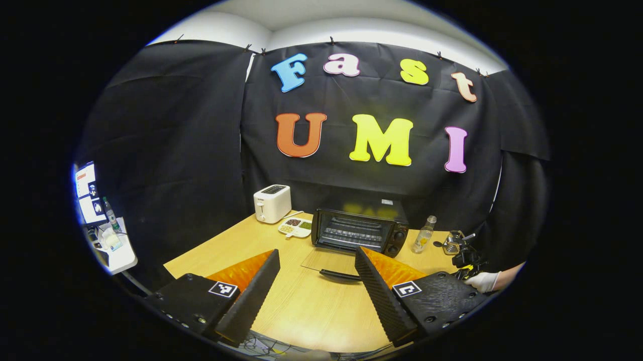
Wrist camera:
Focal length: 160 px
| depth of pixel <354, 228> | 0.62 metres |
| distance camera to pixel <288, 118> | 0.83 metres |
| more distant: pixel <381, 215> or pixel <299, 182> | Pixel <299, 182> |
| estimated depth of pixel <440, 160> | 0.66 metres |
| distance camera to pixel <258, 244> | 0.54 metres |
| sensor-to-pixel <295, 152> distance | 0.87 metres |
| estimated 3D distance, pixel <354, 228> to pixel <440, 160> | 0.60 metres |
